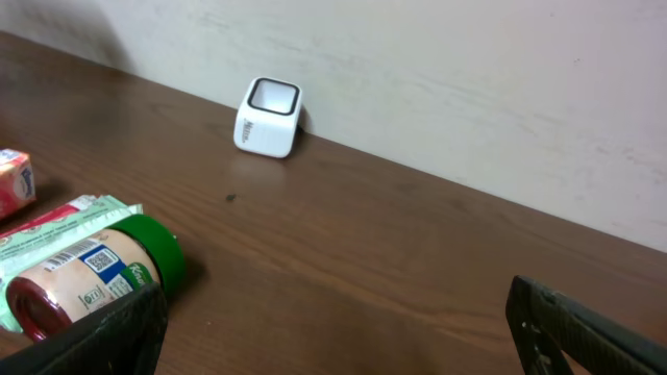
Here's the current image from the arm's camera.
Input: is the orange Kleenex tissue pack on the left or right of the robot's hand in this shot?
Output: Left
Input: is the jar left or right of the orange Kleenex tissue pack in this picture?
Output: Right
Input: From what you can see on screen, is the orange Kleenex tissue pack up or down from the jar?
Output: Up
